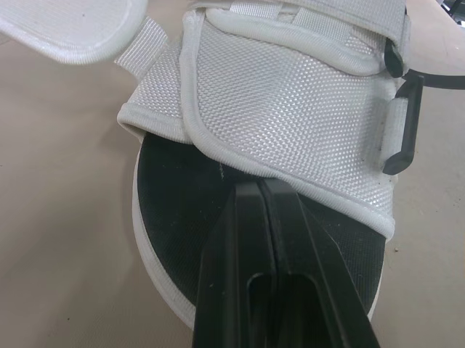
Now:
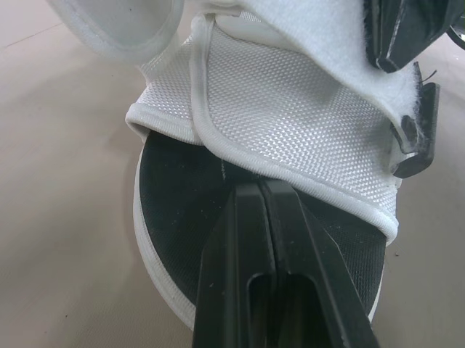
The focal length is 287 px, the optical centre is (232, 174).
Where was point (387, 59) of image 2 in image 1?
moved
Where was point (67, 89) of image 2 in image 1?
[60, 90]
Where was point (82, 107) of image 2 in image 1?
[75, 108]
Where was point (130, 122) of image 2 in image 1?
[122, 123]
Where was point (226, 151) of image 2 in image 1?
[217, 151]
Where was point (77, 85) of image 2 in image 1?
[69, 86]
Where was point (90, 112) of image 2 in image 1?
[83, 113]
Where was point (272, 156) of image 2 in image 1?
[262, 157]
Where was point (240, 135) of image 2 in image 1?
[230, 135]
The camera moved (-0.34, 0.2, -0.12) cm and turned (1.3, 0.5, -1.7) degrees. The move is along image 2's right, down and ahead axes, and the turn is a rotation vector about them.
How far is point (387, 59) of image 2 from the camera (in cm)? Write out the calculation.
In image 1: it moved, so can't triangulate
Depth by eye ≈ 6.8 cm
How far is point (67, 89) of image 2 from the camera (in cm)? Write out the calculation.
In image 1: (60, 90)
Lens distortion: small
With the camera's turn undone = (60, 90) rotated by (-1.3, -0.5, 1.7) degrees = (60, 92)
Shift in x = 60 − 67 = -7 px, too small to triangulate
Depth by eye ≈ 16.1 cm
